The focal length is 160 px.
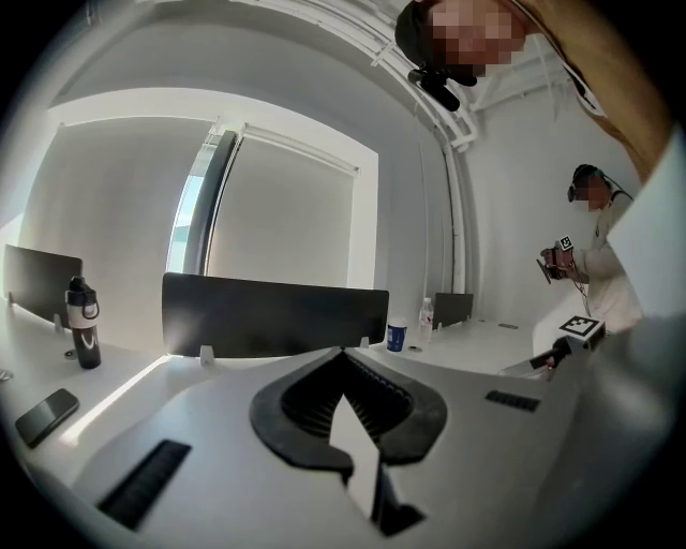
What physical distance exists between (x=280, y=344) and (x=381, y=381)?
47.5 centimetres

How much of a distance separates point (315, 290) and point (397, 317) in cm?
35.0

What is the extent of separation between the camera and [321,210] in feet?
2.684

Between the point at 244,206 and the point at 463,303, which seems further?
the point at 463,303

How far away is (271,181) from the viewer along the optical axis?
67.5 cm

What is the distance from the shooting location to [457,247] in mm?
1351

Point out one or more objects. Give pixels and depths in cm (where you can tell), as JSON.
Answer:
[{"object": "dark divider panel", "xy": [272, 313], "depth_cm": 45.1}, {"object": "bottle", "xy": [84, 323]}, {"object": "cup", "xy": [398, 337], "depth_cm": 59.4}]

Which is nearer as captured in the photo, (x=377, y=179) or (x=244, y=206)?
(x=244, y=206)

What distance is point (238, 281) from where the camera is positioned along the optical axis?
40.3cm

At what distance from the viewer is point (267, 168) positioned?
661mm

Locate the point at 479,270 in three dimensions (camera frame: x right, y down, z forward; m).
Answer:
(1.560, -0.026, 1.510)

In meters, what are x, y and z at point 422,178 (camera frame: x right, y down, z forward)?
(0.644, -0.754, 1.102)

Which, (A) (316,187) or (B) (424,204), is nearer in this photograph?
(A) (316,187)

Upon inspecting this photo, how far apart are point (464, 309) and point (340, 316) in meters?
1.278

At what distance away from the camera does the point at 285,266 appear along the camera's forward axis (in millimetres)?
721

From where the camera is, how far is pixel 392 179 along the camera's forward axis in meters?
0.886

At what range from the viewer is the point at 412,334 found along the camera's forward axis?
2.848ft

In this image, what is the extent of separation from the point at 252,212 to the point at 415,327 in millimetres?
1151
